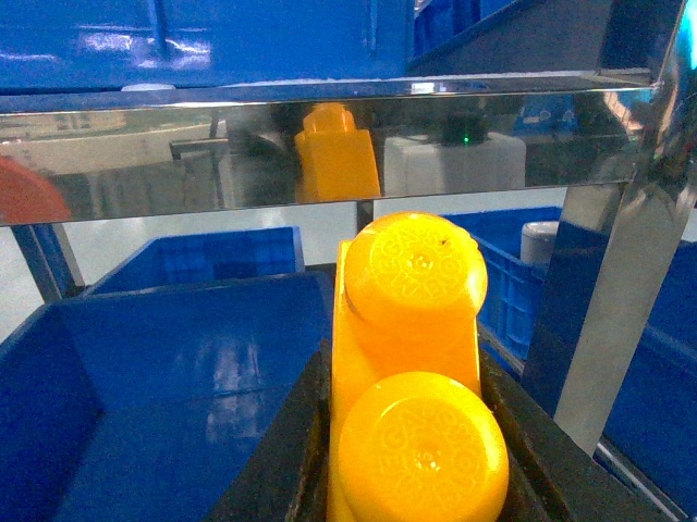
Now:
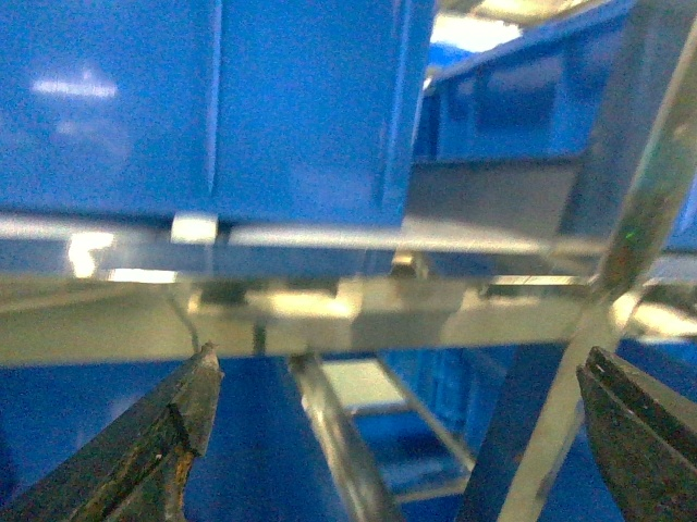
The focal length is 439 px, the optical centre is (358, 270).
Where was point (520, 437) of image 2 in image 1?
[571, 332]
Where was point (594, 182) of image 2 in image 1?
out of view
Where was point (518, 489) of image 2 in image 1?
[576, 398]
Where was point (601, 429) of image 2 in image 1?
on the gripper
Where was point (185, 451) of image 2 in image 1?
on the gripper
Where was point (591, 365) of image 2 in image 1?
on the gripper
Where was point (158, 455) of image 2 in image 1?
on the gripper
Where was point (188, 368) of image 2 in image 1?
on the gripper
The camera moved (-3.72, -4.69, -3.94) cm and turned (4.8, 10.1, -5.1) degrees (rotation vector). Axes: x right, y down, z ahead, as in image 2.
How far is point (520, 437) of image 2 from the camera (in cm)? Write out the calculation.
Match in image 1: (571, 332)
Lens distortion: small
Corrected for the turn = (571, 332) rotated by (-4.8, -10.1, 5.1) degrees = (477, 379)
Parallax in y = 379 - 437 = -58 px
Pixels from centre = 379 - 270 = 109 px
Depth = (focal length * move down - pixels from centre * move ahead) / parallax = (439 * (-4.69) - 109 * (-3.94)) / (-58) = (-2058.91 - (-429.46)) / (-58) = -1629.45 / (-58) = 28.1 cm
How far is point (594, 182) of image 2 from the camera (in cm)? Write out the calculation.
Match in image 1: out of view, so can't triangulate
Estimated depth ≈ 23.7 cm
